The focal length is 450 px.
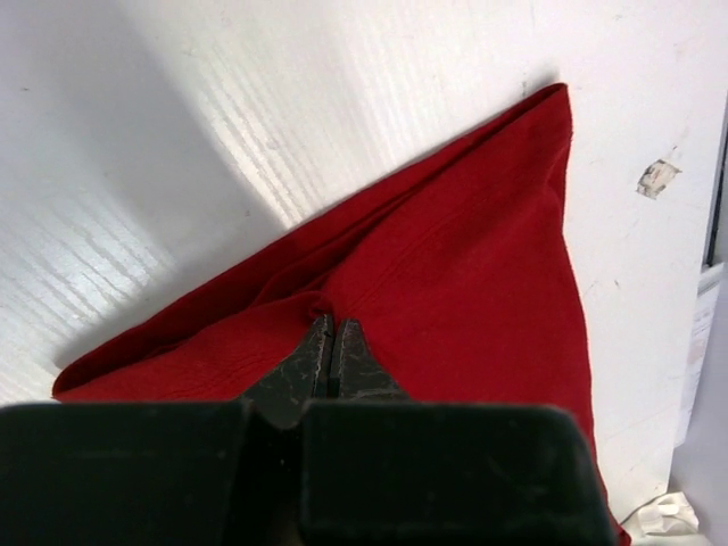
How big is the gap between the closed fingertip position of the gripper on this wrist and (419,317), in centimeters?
7.7

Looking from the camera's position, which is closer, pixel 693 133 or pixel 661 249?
pixel 693 133

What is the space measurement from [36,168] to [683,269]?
37.9 centimetres

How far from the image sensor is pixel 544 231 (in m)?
0.218

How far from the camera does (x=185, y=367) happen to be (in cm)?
16.3

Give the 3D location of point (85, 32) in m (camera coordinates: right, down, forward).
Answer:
(-0.071, -0.064, 0.116)

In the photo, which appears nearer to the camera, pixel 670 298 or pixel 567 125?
pixel 567 125

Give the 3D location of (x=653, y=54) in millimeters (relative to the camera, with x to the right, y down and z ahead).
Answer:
(139, -104, 206)

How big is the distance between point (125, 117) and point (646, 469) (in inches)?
24.36

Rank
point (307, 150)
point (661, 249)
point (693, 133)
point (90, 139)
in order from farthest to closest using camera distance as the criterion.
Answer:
point (661, 249) → point (693, 133) → point (307, 150) → point (90, 139)

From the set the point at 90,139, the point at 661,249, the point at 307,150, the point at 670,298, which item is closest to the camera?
the point at 90,139

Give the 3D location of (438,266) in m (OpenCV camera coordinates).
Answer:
(0.036, -0.005, 0.197)

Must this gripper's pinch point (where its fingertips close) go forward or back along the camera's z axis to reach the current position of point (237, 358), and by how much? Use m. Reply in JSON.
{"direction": "forward", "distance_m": 0.020}

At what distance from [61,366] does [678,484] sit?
769mm

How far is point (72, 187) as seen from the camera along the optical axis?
0.432 ft

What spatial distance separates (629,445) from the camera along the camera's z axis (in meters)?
0.447

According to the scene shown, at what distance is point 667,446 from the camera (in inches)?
19.88

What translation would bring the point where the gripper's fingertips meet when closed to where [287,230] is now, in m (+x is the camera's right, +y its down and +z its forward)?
(-0.020, -0.034, 0.019)

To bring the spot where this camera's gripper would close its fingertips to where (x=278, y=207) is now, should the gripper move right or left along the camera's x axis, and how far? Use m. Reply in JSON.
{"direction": "left", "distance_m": 0.023}

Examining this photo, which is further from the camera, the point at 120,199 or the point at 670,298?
the point at 670,298

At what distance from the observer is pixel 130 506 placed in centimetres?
3.0

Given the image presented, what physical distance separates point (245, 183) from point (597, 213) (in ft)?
0.635

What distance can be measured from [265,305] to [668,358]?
14.90 inches

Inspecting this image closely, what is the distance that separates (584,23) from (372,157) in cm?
10.6

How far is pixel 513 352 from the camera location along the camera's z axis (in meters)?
0.260

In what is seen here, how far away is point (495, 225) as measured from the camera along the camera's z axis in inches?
7.68

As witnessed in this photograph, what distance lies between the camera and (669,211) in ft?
0.900
